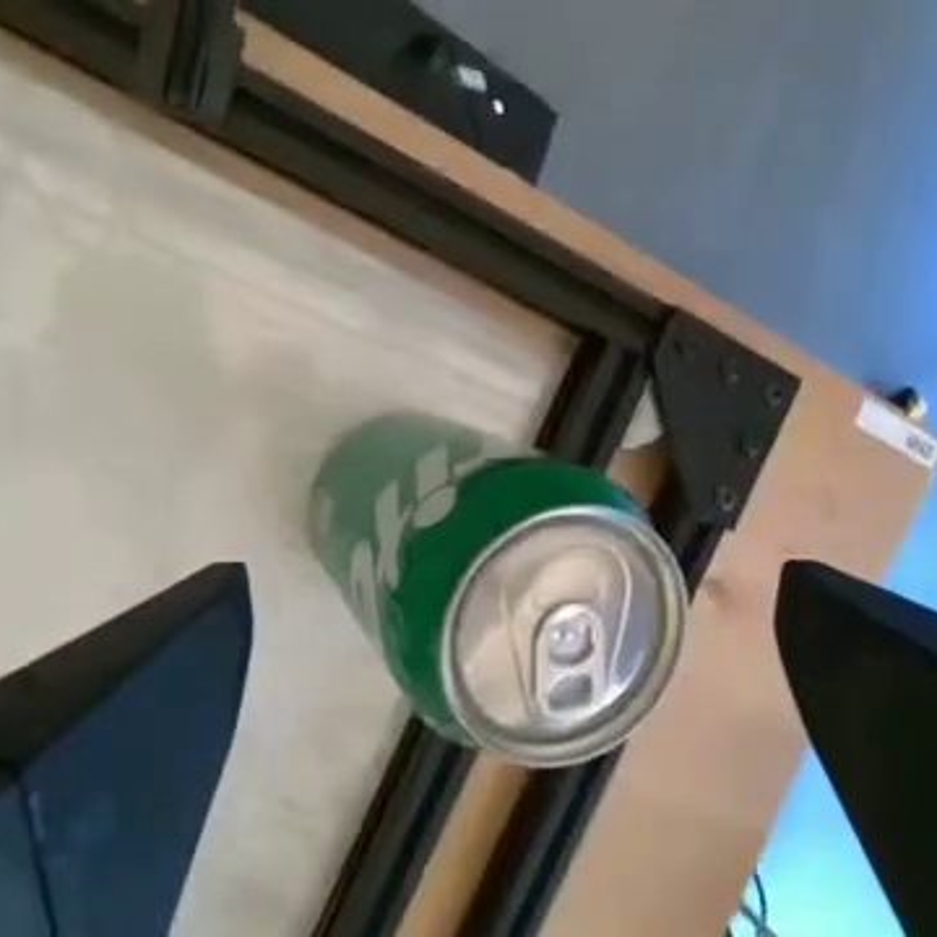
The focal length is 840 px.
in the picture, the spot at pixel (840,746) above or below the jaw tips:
Below.
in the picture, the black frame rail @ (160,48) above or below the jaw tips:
Above.
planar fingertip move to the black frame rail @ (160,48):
Left: 3.3 in and up: 3.2 in.
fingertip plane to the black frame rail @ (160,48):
5.8 in.
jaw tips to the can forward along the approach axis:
1.9 in.
